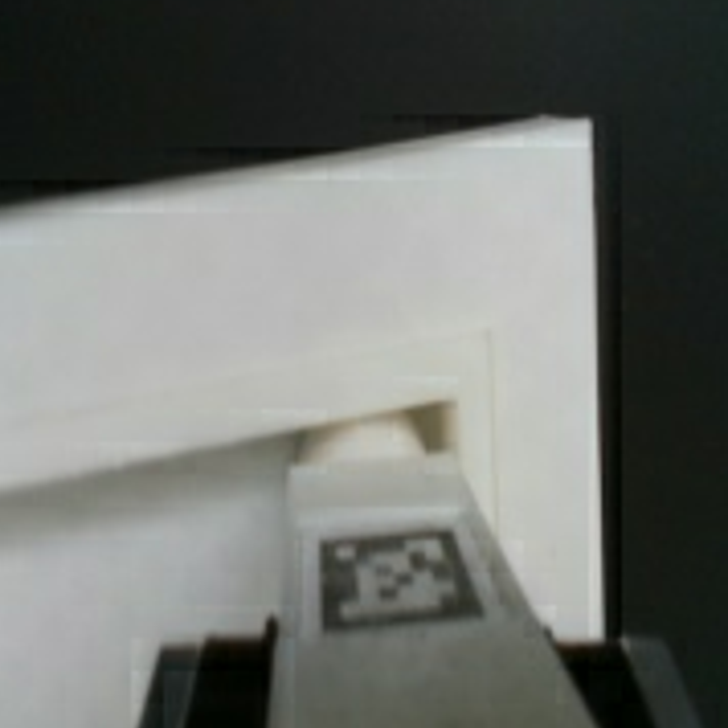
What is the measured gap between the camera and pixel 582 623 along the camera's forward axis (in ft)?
0.422

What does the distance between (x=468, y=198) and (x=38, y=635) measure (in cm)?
11.3

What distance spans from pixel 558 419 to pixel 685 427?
0.052m

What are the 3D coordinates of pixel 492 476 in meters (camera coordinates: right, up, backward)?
(0.025, -0.012, -0.124)

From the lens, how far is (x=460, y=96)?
0.144 metres

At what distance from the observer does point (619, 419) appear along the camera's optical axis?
0.508 ft

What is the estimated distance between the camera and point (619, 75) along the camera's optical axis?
145 mm

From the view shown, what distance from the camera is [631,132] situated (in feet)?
0.481

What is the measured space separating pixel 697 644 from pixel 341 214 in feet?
0.373

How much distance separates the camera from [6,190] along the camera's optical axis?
0.140 metres

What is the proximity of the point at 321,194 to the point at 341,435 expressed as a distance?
0.027m

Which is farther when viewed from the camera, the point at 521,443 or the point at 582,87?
the point at 582,87

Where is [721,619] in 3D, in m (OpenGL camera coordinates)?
(0.090, -0.036, -0.163)

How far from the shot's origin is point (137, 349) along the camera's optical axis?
0.387 feet

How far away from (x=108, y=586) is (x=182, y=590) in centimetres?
1.7

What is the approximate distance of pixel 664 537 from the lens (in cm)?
15.9

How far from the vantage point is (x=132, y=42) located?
5.44 inches

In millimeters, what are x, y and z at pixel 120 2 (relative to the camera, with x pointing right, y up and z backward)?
(-52, 43, -137)

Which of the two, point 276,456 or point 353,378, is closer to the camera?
point 353,378

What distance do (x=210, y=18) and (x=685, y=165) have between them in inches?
4.27

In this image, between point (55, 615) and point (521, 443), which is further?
point (55, 615)
